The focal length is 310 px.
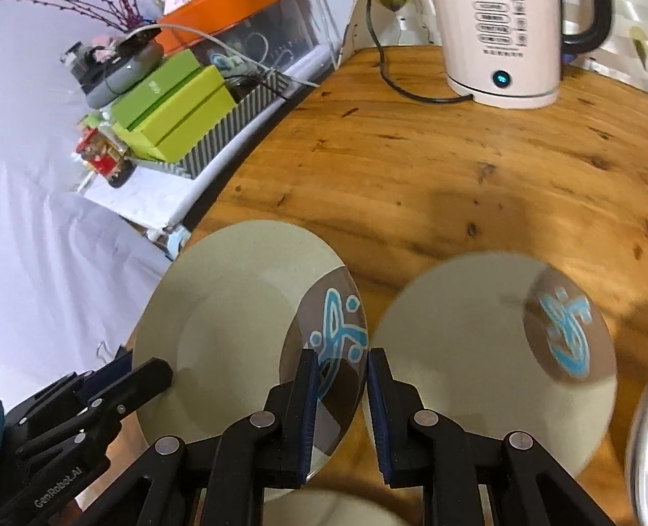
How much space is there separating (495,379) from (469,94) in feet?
0.947

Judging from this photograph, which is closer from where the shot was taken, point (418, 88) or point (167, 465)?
point (167, 465)

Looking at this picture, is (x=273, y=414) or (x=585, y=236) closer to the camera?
(x=273, y=414)

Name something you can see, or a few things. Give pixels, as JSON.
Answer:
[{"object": "white kettle", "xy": [496, 20]}]

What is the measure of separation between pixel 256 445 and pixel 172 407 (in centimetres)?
11.5

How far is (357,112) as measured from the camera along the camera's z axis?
334mm

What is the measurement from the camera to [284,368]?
0.137 meters

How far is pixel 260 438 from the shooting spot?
68mm

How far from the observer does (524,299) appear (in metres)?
0.156

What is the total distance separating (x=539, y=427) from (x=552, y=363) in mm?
37

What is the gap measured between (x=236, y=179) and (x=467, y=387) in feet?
1.037

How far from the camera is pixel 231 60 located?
0.427 meters

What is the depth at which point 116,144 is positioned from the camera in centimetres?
51.3

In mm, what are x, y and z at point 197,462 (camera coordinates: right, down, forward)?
(-33, 50, 63)

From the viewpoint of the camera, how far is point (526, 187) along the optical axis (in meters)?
0.206

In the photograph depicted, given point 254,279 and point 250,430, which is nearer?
point 250,430

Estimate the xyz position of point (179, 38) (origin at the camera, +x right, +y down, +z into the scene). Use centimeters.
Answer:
(-26.8, -41.2, 41.6)

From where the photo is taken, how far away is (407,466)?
0.060 metres
